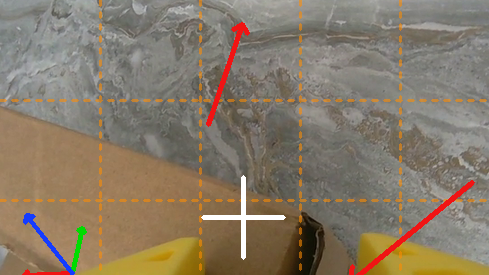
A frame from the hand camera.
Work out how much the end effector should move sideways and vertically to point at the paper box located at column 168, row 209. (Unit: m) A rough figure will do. 0.03 to the left and 0.00 up
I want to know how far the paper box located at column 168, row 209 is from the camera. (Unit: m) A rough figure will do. 0.11
